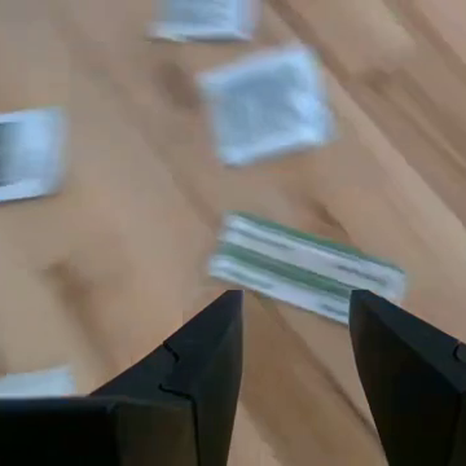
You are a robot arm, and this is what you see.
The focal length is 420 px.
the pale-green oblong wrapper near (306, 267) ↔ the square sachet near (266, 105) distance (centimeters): 8.6
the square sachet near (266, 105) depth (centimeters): 21.7
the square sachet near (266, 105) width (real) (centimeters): 6.1
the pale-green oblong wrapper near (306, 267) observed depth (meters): 0.206
